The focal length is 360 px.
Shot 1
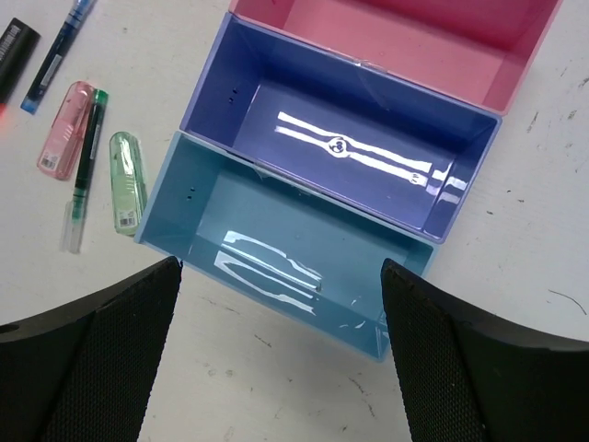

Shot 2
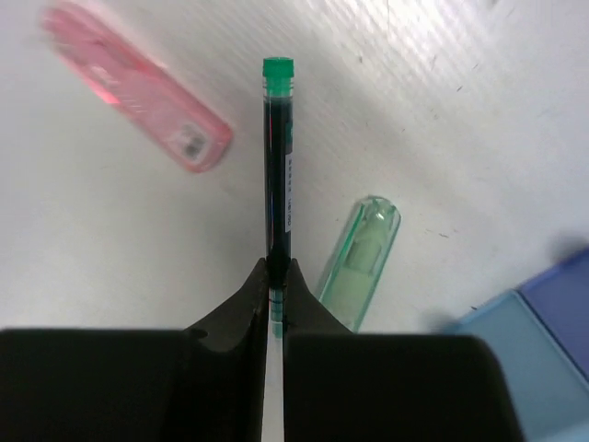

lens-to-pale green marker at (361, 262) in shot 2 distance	17.8 centimeters
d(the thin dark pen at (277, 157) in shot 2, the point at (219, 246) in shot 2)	9.0 centimeters
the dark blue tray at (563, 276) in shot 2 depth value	17.7 centimeters
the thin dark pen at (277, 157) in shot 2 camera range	11.7 centimeters
